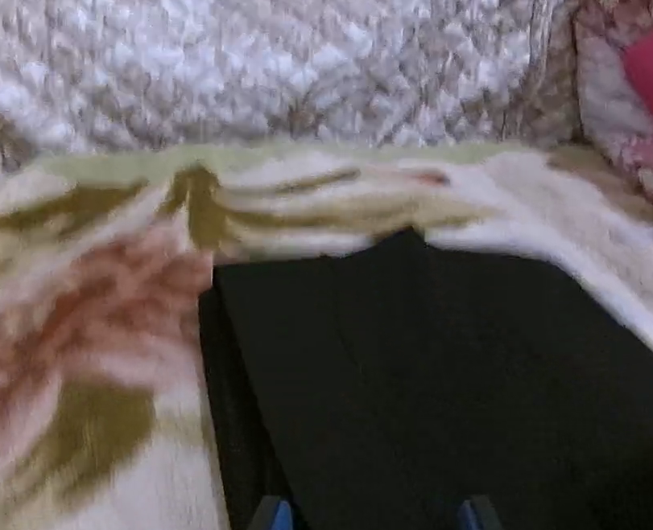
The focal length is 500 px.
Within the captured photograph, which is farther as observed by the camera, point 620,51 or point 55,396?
point 620,51

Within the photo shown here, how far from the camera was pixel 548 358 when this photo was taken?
20.3cm

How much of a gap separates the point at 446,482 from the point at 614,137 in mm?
577

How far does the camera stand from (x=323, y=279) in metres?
0.245

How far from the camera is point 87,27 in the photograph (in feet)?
1.402

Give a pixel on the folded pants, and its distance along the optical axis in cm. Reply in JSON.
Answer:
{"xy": [443, 406], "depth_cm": 17.5}

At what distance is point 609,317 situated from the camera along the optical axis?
242mm

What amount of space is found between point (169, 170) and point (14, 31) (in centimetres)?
25.6

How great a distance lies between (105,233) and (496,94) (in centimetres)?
46.8

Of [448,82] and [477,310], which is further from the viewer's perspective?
[448,82]

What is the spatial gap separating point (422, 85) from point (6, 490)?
0.549m

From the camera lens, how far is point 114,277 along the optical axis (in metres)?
0.266

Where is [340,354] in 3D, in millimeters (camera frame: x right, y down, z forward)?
(6, 36, 196)

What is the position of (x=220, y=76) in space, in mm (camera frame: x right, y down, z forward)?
(-110, -198, 479)

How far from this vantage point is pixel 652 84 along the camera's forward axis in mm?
473

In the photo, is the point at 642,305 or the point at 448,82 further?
the point at 448,82

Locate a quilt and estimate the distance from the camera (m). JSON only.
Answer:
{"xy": [217, 12], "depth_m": 0.469}

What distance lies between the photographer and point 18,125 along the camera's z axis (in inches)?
16.64

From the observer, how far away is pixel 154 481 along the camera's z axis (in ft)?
0.516
